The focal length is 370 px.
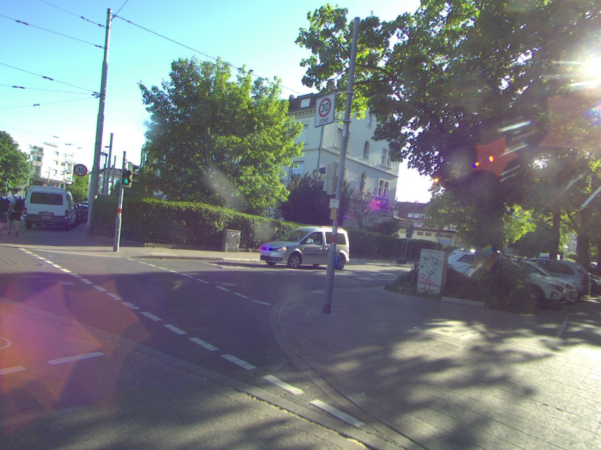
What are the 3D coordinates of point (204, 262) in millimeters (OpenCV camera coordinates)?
(-3687, 1402, 14296)

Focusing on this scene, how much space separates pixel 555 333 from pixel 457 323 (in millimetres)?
2279

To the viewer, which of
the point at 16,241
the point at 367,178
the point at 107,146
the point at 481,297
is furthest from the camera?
the point at 367,178

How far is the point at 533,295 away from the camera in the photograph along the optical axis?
11822 mm

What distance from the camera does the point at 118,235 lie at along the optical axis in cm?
1354

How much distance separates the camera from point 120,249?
47.1 ft

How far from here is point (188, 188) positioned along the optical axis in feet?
69.4

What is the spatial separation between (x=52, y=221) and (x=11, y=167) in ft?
248

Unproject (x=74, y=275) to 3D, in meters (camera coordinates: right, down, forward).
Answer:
(-4.93, 1.06, 8.16)

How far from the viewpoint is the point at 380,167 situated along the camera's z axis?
139 feet

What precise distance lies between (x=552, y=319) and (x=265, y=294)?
766 cm

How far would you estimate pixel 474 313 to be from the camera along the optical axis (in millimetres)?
9218

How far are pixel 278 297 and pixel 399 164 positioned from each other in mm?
5445

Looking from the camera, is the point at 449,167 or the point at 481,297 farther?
the point at 449,167

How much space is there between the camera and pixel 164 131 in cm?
2087

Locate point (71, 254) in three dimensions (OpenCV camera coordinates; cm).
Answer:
(-741, 91, 1210)

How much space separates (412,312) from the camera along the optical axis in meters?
8.63

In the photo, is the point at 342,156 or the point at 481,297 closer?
the point at 342,156

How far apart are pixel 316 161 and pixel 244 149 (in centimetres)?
1673

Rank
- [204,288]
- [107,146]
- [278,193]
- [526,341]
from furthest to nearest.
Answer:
1. [107,146]
2. [278,193]
3. [204,288]
4. [526,341]

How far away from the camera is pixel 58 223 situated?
1949 centimetres

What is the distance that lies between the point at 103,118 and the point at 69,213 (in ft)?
17.8

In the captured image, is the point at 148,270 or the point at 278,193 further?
the point at 278,193
